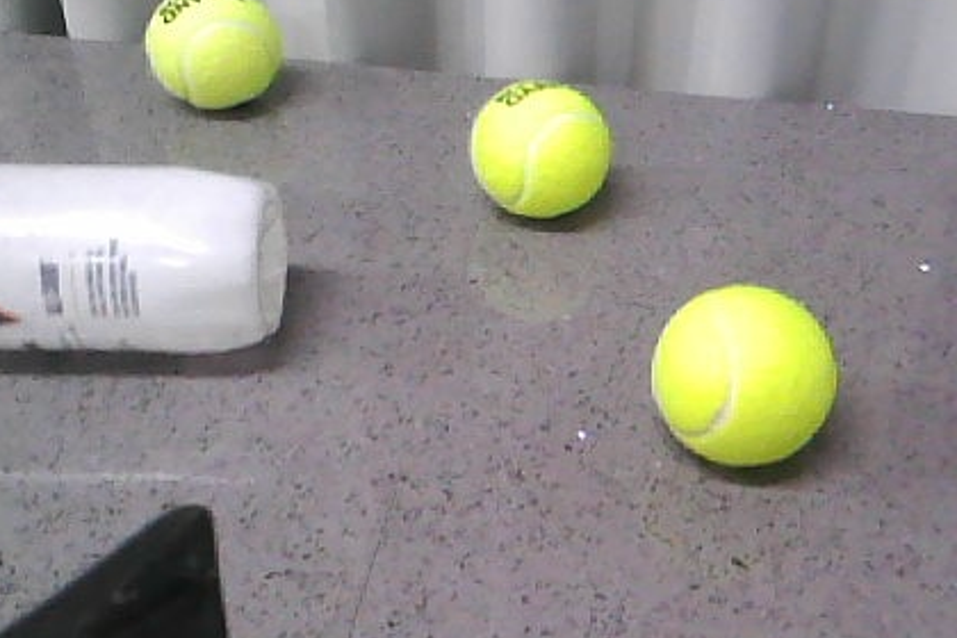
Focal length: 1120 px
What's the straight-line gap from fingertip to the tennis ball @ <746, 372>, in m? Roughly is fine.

0.27 m

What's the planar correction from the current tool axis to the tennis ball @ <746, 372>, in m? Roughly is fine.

0.05 m to the right, 0.10 m down

